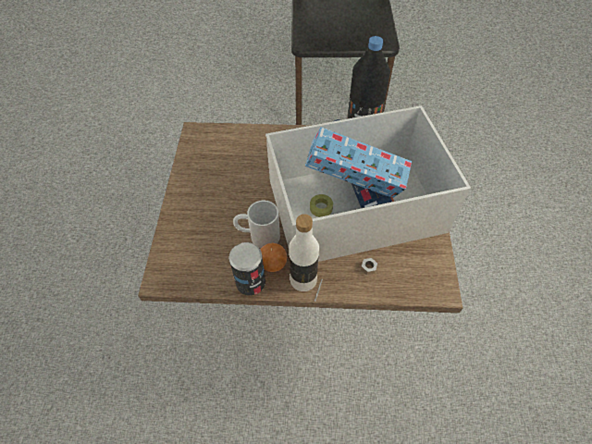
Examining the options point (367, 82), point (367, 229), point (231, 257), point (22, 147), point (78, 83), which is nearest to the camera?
point (231, 257)

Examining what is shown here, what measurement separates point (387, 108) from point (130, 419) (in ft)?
5.82

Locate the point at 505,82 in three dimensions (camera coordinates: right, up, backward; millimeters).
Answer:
(1112, 739, -2384)

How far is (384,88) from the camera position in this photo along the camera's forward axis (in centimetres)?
105.5

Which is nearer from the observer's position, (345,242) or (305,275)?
(305,275)

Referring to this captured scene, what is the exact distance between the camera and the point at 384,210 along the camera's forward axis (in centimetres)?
91.9

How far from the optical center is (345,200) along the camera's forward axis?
3.690 ft

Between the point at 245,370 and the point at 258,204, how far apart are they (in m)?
0.77

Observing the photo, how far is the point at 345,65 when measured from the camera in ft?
8.13

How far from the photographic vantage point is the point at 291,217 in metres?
0.89

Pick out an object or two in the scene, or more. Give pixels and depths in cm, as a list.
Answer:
- can (248, 268): 88.4 cm
- bottle (369, 81): 102.7 cm
- mug (261, 216): 105.5 cm

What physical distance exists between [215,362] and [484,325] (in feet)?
3.19

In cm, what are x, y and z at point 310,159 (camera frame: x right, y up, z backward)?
(3.0, 13.2, -95.1)

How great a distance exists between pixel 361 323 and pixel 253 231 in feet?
2.60

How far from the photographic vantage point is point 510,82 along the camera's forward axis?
7.820ft

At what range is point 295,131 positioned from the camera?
1034 millimetres

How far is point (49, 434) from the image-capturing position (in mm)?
1434

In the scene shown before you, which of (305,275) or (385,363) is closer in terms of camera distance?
(305,275)
